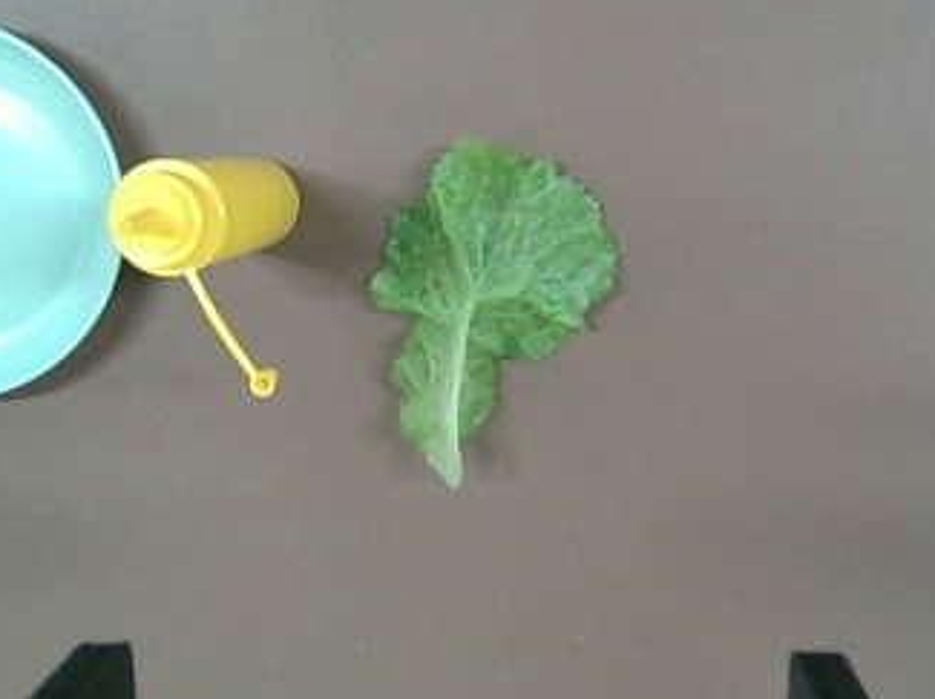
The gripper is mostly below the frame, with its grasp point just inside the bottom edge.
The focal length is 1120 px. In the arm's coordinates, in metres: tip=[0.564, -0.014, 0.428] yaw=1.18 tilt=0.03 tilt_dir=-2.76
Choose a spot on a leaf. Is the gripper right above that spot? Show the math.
Leaf: pixel (502, 254)
Where the gripper would land: (534, 312)
Gap right in the picture ≈ -0.017 m
Gap up in the picture ≈ 0.030 m
Picture right, in the arm's axes = (cos(yaw), sin(yaw)) = (cos(1.18), sin(1.18)) = (0.381, 0.925)
Picture up, in the arm's axes = (-sin(yaw), cos(yaw)) = (-0.925, 0.381)
Move = gap right × picture right + gap up × picture up = -0.017 × (0.381, 0.925) + 0.030 × (-0.925, 0.381) = (-0.034, -0.004) m
Target = tip + move = (0.564, -0.014) + (-0.034, -0.004) = (0.530, -0.018) m
Length of the move = √((-0.034)² + (-0.004)²) = 0.034 m
Lined up (within 0.02 m)? 0.034 ≥ 0.02, so no
